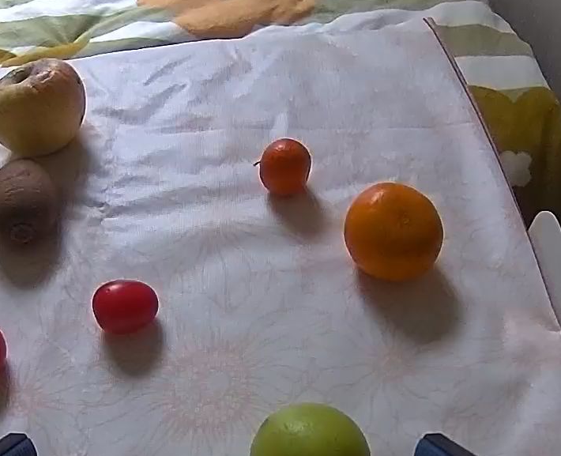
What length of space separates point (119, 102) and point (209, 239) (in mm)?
161

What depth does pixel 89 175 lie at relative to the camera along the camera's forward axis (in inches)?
15.67

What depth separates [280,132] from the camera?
1.434 ft

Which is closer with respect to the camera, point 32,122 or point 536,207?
point 32,122

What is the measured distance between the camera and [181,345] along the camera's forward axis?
1.044ft

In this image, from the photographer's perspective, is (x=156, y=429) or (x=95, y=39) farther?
(x=95, y=39)

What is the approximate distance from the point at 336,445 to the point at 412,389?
8.3 centimetres

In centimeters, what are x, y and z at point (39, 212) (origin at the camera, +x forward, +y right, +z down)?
(34.3, -14.7, -1.2)

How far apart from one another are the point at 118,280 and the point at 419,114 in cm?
27.5

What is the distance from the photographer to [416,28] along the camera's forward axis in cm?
54.6

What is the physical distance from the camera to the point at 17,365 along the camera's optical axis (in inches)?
11.85

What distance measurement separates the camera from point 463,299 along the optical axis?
347 millimetres

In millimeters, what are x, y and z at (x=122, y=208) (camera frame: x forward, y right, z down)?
(381, -104, -14)

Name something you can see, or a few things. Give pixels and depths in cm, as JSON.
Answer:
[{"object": "fuzzy brown oval kiwi", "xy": [20, 201], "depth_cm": 33.9}]

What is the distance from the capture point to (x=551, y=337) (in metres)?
0.323

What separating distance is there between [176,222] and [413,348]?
0.168 m

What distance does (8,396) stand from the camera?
28.9 centimetres
